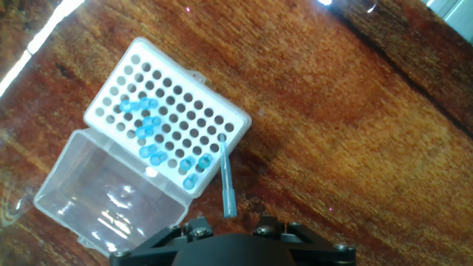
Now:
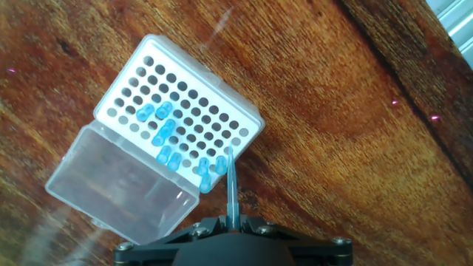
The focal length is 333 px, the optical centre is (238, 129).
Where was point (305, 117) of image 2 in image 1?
[299, 108]
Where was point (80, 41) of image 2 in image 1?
[77, 63]
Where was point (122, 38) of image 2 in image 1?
[114, 54]
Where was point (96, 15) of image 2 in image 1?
[90, 37]
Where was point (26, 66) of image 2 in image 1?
[28, 93]
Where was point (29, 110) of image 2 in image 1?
[31, 137]
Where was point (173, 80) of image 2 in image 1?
[158, 77]
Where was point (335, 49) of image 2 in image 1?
[315, 35]
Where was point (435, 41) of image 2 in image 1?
[415, 13]
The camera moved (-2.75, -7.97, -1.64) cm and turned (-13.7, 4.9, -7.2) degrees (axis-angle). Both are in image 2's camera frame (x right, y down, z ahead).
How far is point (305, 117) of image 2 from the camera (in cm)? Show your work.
Match in image 1: (299, 108)
Lens distortion: small
With the camera's turn undone = (299, 108) rotated by (13.7, -4.9, 7.2) degrees = (279, 33)
Parallax in y = 33 − 117 = -84 px
Pixels from centre = 33 − 129 = -96 px
Depth = (focal length × move down − pixels from centre × move ahead) ÷ parallax = (333 × (-7.97) − (-96) × (-1.64)) ÷ (-84) = (-2654.01 − 157.44) ÷ (-84) = -2811.45 ÷ (-84) = 33.5 cm
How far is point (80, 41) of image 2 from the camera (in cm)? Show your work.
Match in image 1: (77, 63)
Lens distortion: small
With the camera's turn undone = (77, 63) rotated by (13.7, -4.9, 7.2) degrees = (40, -57)
Parallax in y = -57 − 41 = -98 px
Pixels from centre = -57 − 129 = -186 px
Depth = (focal length × move down − pixels from centre × move ahead) ÷ parallax = (333 × (-7.97) − (-186) × (-1.64)) ÷ (-98) = (-2654.01 − 305.04) ÷ (-98) = -2959.05 ÷ (-98) = 30.2 cm
